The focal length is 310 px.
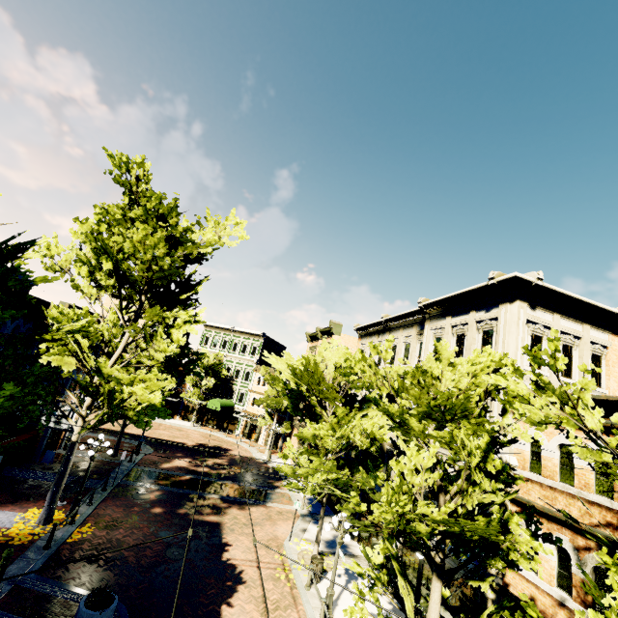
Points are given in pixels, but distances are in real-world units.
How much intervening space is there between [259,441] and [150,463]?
1784cm

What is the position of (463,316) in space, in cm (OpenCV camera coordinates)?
(745, 35, 1495)

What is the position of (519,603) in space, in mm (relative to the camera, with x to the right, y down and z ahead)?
(6346, 8884, 9336)

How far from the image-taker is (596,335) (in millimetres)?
13250

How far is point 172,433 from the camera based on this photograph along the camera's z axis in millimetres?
35500

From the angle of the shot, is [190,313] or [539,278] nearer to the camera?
[539,278]

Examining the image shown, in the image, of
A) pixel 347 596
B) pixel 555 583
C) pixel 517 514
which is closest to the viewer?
pixel 517 514

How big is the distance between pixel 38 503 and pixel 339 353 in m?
16.9

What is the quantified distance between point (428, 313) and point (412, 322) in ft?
6.72

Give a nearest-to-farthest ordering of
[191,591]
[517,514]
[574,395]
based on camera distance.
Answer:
[574,395]
[517,514]
[191,591]

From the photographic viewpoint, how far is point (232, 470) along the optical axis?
88.9 ft

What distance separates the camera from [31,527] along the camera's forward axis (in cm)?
1298

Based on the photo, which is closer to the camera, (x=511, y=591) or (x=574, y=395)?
(x=574, y=395)

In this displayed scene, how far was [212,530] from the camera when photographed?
16484 mm

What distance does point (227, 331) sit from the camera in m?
47.0

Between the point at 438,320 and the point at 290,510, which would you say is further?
the point at 290,510

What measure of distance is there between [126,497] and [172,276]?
1332 centimetres

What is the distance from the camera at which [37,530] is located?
12.9 m

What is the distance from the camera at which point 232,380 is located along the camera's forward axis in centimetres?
4472

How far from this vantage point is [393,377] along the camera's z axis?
8375 mm

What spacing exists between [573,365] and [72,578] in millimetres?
20698

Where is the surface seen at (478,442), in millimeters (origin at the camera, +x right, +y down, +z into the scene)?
(3704, 2923, 6754)

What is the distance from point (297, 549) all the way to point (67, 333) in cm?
1525
